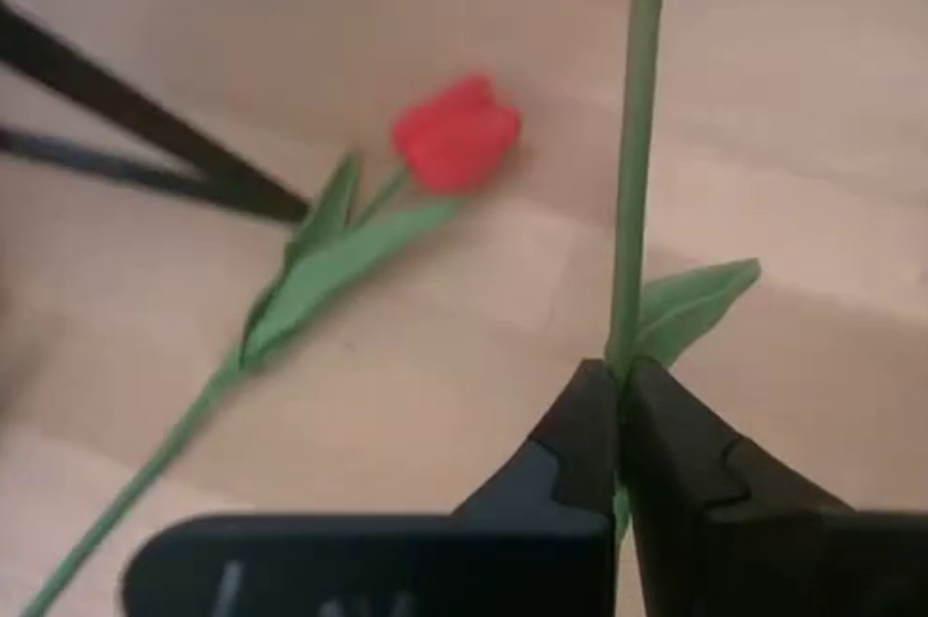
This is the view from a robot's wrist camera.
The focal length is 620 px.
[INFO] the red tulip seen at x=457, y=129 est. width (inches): 1.7
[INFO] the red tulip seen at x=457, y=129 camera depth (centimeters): 21.7
